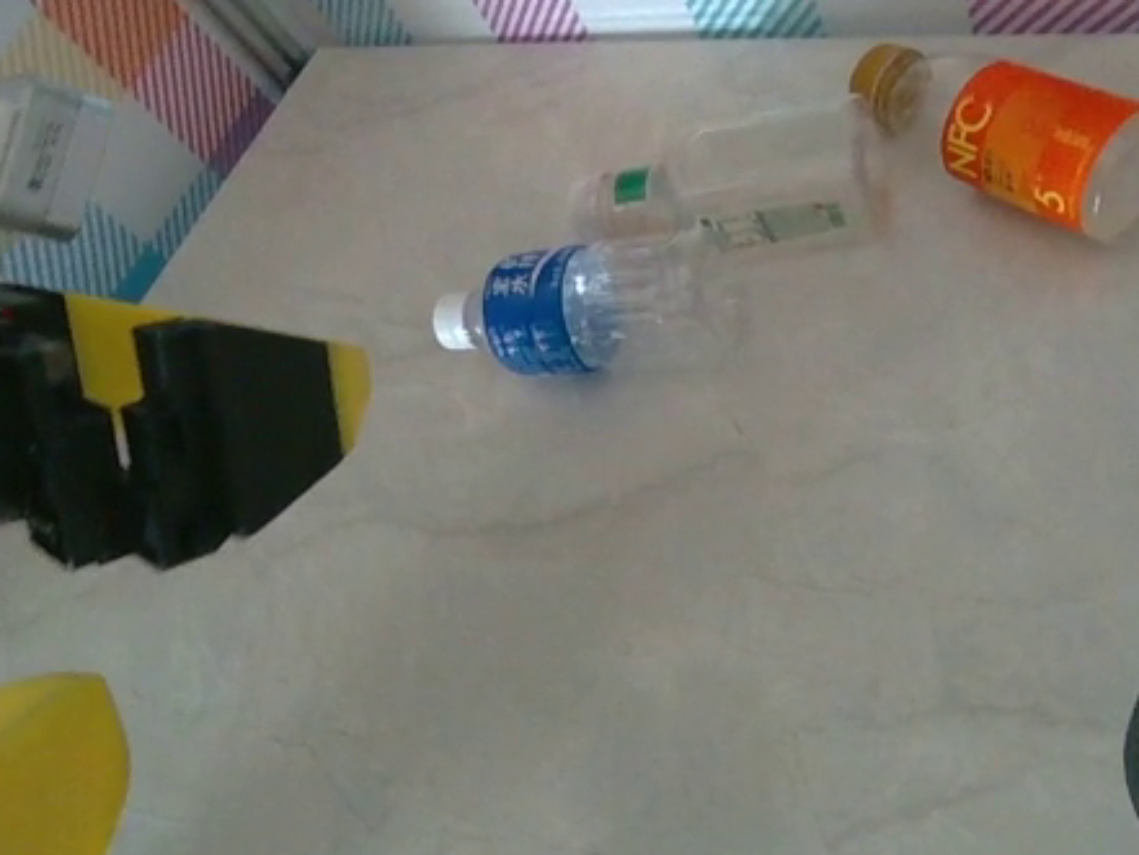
Consider two statements: the rice-labelled bottle @ (636, 303) is to the right of the orange label @ (1026, 130), and the rice-labelled bottle @ (636, 303) is to the left of the orange label @ (1026, 130). Which statement holds, the first claim or the second claim?
a. the first claim b. the second claim
Answer: b. the second claim
Trimming the image from the bottom edge upward, which of the rice-labelled bottle @ (636, 303) or the orange label @ (1026, 130) stays visible longer?
a. the rice-labelled bottle b. the orange label
Answer: b. the orange label
Scanning the photo from the right edge inward, does the orange label @ (1026, 130) show up earlier than the rice-labelled bottle @ (636, 303)?
a. no b. yes
Answer: b. yes
